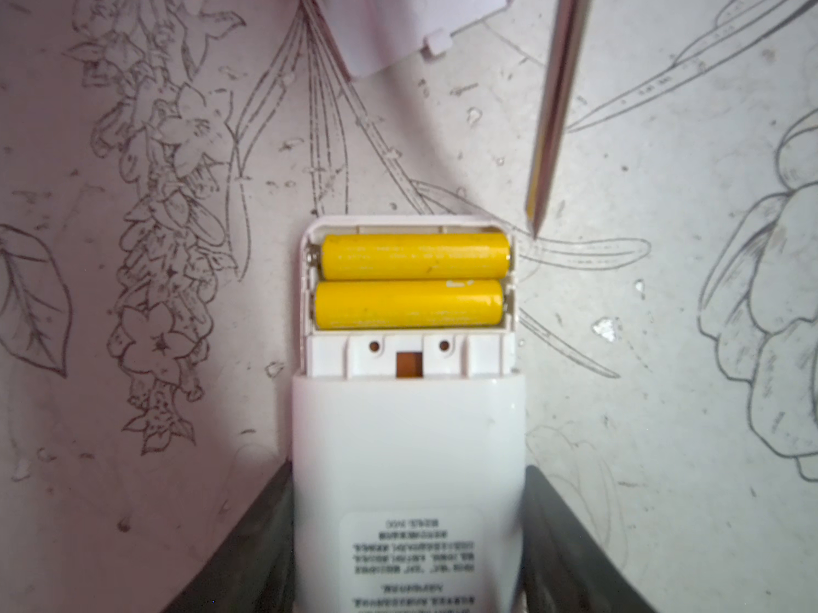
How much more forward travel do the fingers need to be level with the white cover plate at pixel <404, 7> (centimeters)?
5.5 centimeters
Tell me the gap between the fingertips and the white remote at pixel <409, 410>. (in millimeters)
27 millimeters
